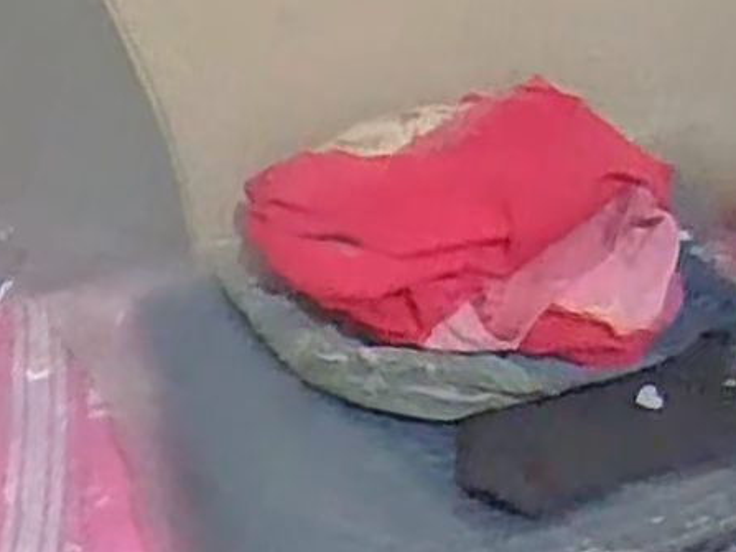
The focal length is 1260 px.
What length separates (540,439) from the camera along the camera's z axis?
55.3cm

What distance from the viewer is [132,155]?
66.7 centimetres

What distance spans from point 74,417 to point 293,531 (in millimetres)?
167

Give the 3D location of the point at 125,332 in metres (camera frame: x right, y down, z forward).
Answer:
(-0.125, 0.030, 0.659)

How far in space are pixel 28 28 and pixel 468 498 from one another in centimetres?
31.4

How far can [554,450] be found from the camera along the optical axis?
549 millimetres

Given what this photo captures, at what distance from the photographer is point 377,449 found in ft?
1.790

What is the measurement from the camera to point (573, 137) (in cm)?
58.5

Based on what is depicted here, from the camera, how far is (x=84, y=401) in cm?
65.0

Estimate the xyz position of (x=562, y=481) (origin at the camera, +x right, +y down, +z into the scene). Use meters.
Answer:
(0.084, 0.089, 0.536)

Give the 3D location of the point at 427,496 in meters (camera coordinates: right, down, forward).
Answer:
(0.025, 0.094, 0.527)

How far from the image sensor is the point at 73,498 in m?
0.618

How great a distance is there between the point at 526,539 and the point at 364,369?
0.106 m

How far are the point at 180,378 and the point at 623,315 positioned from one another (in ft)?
0.722

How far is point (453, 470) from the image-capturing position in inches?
21.30

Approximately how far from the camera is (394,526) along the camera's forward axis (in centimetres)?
51.7

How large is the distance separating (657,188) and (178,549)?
0.275 metres

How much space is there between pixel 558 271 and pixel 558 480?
3.77 inches
